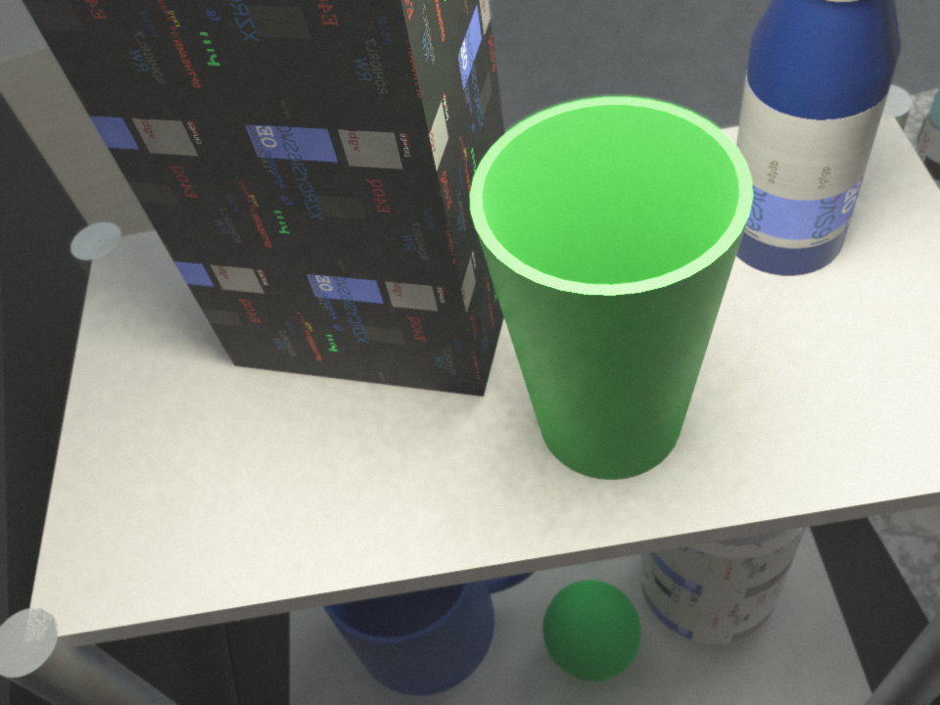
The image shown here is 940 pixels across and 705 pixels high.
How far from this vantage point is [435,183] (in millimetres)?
234

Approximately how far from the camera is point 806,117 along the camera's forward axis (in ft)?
0.894

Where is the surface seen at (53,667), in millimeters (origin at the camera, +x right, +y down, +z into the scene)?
(-129, 98, 282)

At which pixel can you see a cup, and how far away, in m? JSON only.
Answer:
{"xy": [611, 227], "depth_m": 0.268}

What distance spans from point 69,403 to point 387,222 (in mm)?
161

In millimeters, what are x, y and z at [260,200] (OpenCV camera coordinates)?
(-58, -43, 255)

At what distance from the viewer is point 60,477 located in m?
0.317

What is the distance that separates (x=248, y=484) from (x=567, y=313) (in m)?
0.146

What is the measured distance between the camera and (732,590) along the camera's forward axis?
46.6 centimetres

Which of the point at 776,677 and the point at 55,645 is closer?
the point at 55,645

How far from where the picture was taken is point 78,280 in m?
0.566

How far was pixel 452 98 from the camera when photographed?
237mm

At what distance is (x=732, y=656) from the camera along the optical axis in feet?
1.751

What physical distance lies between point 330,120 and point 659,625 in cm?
42.1

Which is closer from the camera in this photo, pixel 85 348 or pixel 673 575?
pixel 85 348

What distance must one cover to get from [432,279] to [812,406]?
132 mm

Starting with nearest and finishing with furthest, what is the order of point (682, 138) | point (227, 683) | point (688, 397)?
point (682, 138) < point (688, 397) < point (227, 683)

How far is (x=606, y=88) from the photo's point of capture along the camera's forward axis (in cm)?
225.3
